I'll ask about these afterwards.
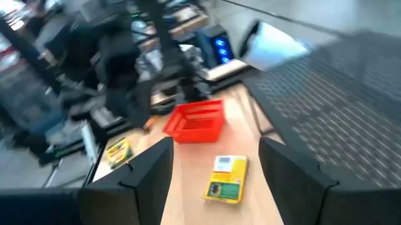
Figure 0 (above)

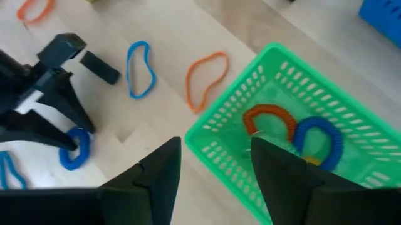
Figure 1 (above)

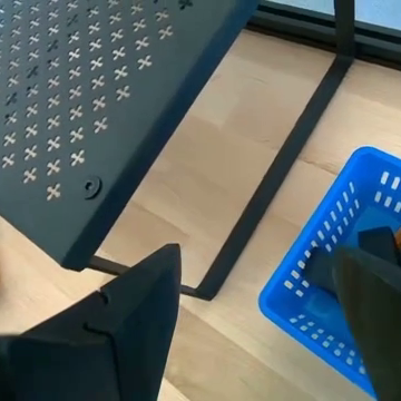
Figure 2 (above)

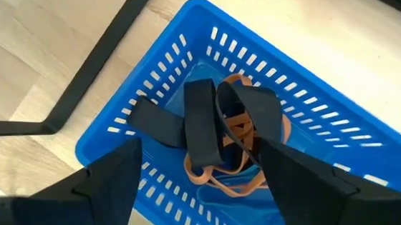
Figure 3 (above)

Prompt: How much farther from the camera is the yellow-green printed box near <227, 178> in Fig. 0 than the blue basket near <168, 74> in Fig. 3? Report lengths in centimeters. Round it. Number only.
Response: 24

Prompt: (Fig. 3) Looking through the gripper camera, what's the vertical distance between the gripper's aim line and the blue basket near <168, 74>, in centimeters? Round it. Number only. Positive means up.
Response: 2

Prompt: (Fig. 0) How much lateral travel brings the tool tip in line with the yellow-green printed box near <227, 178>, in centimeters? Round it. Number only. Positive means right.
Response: 4

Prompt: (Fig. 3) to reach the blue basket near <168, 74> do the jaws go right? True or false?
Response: False.

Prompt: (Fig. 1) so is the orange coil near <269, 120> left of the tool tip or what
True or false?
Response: False.

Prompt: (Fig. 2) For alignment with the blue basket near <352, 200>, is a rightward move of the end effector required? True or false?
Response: True.

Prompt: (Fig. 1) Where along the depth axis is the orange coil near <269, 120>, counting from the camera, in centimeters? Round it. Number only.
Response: 21

